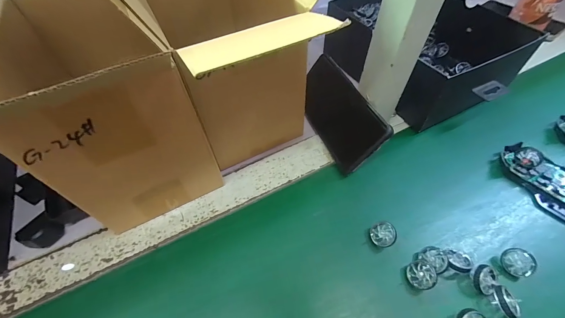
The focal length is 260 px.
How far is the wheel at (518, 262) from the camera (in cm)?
25.6
